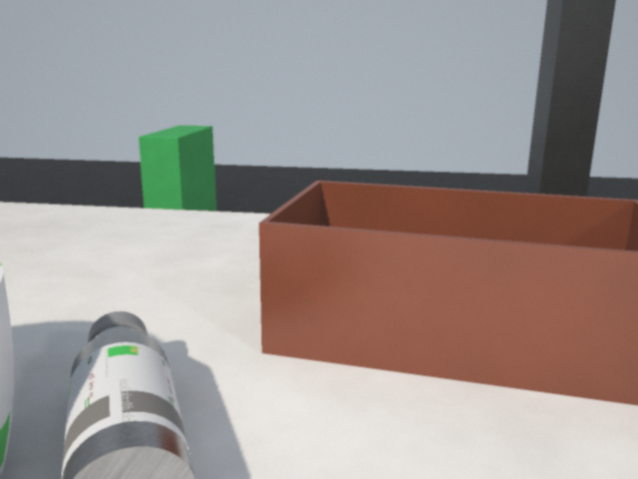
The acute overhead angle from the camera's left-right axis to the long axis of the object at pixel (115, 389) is 70°.
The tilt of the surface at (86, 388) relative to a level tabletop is 36°.
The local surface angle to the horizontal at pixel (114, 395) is 6°.
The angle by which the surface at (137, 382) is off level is 16°.
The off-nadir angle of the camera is 73°.
